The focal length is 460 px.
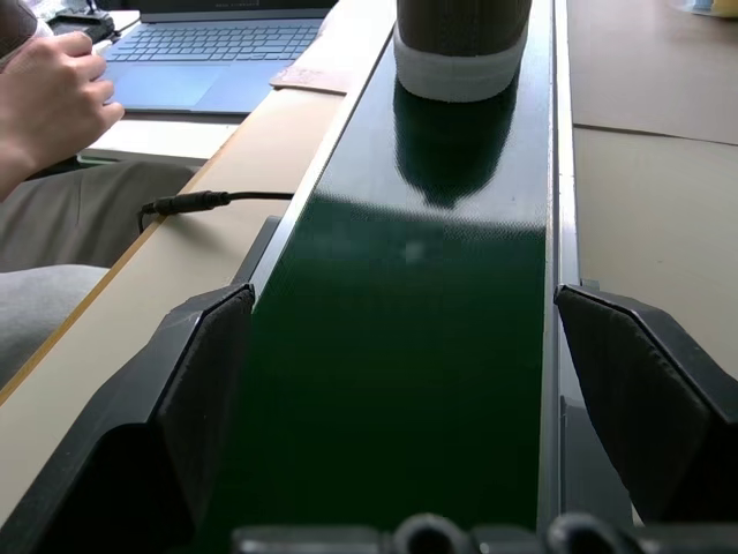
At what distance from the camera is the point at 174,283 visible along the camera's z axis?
0.739 feet

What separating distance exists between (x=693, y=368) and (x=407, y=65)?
18.4cm

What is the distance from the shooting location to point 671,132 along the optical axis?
26.5 centimetres

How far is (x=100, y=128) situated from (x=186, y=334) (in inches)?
15.18

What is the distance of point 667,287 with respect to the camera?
0.655ft

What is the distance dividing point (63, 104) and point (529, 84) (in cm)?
35.4

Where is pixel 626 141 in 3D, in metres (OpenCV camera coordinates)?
(0.155, -0.082, 0.265)

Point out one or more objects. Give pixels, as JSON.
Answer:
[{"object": "black cable", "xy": [197, 204]}]

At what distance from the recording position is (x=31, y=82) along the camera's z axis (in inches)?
13.42

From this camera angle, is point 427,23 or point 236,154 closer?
point 427,23

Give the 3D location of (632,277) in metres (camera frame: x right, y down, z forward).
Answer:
(0.122, -0.001, 0.205)

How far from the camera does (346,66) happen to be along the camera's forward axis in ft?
1.155

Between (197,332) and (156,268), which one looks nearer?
(197,332)

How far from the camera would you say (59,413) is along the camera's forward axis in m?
0.185

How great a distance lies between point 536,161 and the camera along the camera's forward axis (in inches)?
6.69

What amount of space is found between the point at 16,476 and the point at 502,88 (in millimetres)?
254

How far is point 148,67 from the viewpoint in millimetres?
550

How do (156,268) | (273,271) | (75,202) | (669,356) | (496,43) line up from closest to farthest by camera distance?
(669,356) < (273,271) < (496,43) < (156,268) < (75,202)
